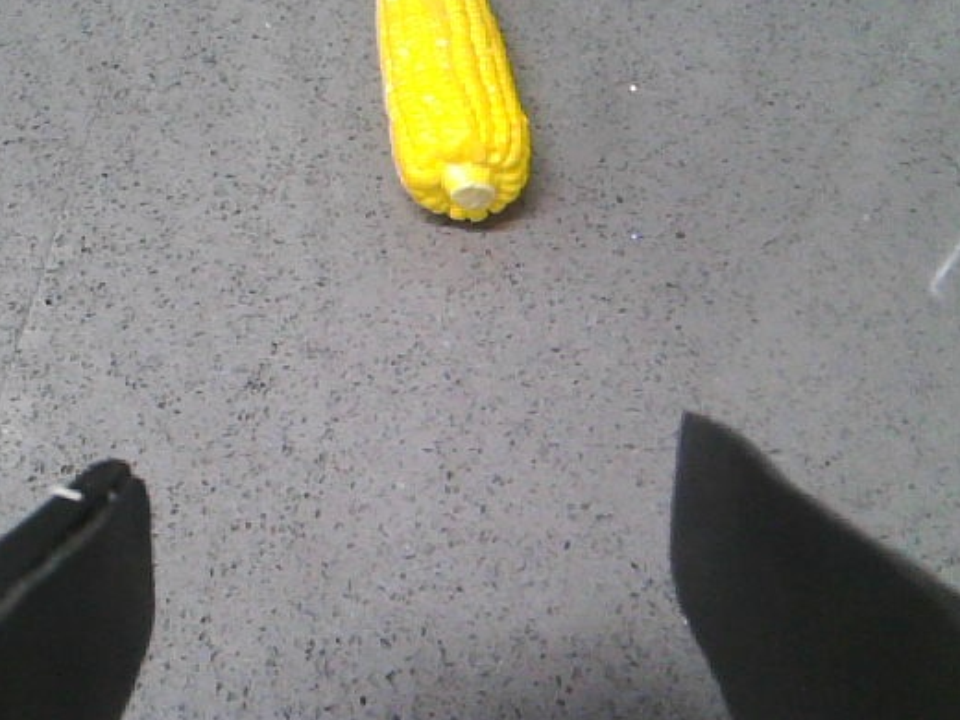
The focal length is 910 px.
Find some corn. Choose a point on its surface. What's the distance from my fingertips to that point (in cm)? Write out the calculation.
Where the fingertips would meet: pixel (423, 519), depth ≈ 11.7 cm
Corn: pixel (453, 108), depth ≈ 31.9 cm
Forward = object depth - fingertip depth = 31.9 - 11.7 = 20.2 cm
Right of the fingertips ≈ 1.6 cm
Down from the fingertips ≈ -8.9 cm
Distance = √(forward² + right² + down²) = √(20.2² + 1.6² + (-8.9)²) = 22.1 cm
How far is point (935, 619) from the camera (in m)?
0.074
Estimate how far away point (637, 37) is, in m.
0.411
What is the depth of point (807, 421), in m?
0.301
